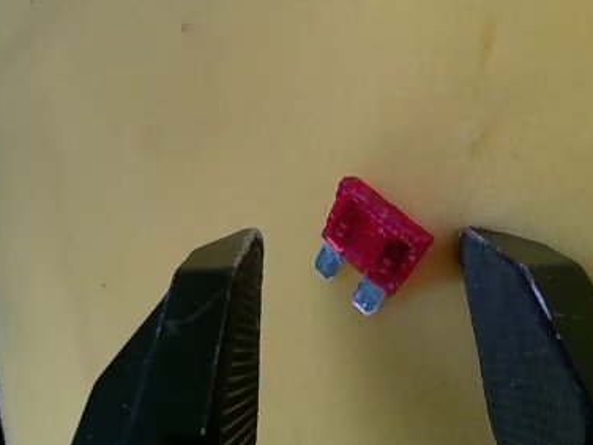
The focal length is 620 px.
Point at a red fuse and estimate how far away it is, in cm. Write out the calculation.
Location: (368, 232)
Edge pixels: (328, 219), (404, 278)
Span in the image = √((404 − 328)² + (278 − 219)²) = 96 px
Physical span ≈ 1.7 cm
Distance = focal length × physical span ÷ span in the image = 620 × 1.7 ÷ 96 = 11.0 cm
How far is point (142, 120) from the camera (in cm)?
15.5
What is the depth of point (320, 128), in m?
0.119
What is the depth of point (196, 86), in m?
0.143
